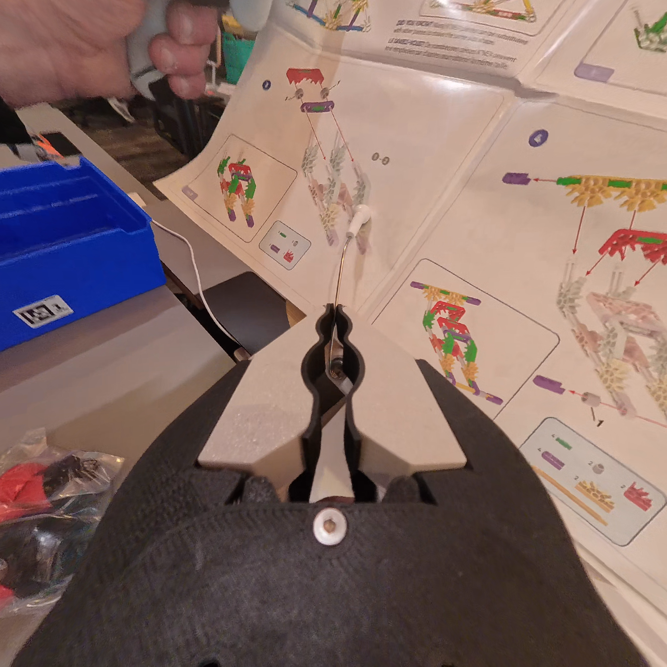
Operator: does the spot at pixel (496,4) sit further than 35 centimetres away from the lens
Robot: no
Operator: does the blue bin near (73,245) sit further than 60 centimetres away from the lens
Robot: no
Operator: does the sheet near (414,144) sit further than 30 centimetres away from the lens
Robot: no
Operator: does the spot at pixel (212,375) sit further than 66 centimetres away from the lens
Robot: no
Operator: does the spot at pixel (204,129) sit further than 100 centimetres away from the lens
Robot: yes
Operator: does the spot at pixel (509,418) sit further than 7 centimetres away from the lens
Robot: yes
